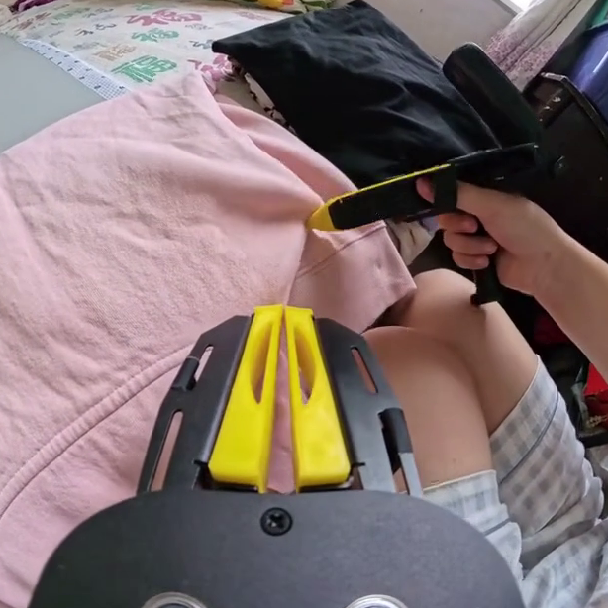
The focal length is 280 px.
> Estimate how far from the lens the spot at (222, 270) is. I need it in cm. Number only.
18.8
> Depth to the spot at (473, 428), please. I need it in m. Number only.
0.180
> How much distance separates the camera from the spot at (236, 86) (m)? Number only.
0.351
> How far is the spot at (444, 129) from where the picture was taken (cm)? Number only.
31.6
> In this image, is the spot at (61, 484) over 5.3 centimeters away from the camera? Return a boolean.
true
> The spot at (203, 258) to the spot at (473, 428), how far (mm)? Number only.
238
